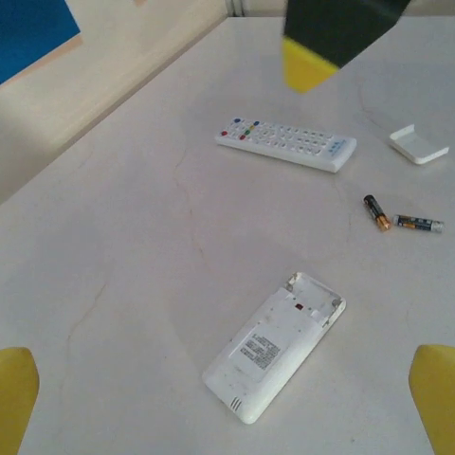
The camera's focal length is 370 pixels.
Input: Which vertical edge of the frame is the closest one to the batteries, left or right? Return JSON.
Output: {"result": "right"}
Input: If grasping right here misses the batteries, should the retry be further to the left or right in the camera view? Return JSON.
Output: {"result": "right"}
